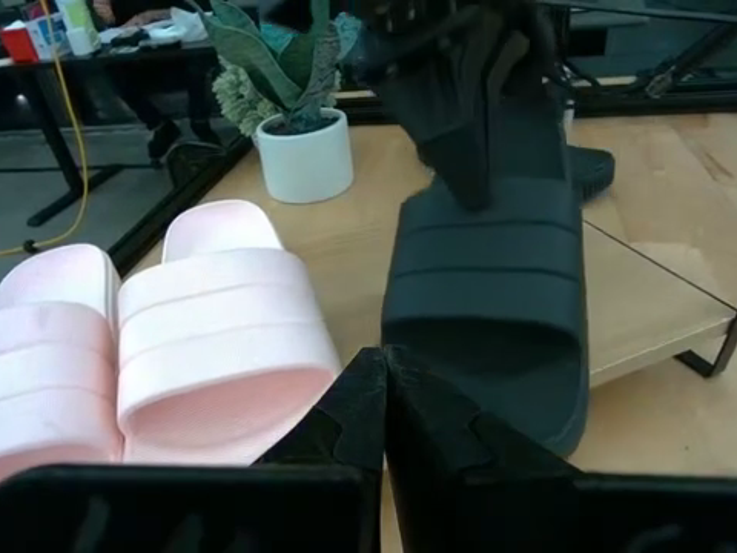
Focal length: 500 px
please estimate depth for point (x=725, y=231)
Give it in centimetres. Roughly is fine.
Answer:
42
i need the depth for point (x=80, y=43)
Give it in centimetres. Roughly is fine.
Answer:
210
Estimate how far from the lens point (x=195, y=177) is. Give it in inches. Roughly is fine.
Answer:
23
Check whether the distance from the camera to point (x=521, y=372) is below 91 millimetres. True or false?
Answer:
false
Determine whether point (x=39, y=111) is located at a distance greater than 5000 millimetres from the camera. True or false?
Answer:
false
